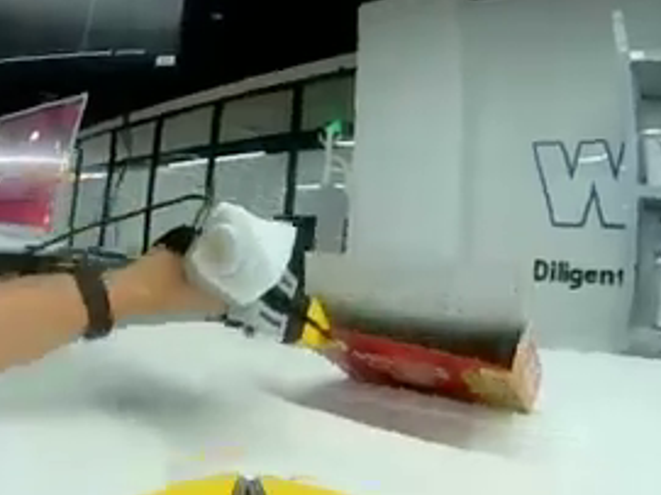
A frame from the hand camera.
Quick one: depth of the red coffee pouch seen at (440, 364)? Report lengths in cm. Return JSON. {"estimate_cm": 48.7}
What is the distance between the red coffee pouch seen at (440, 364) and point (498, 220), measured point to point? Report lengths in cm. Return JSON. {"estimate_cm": 244.2}
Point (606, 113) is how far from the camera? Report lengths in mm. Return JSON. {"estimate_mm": 2415}
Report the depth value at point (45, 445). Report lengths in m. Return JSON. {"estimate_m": 0.300}
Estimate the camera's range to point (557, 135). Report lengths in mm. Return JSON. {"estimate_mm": 2585}
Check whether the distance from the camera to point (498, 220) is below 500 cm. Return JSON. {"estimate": true}
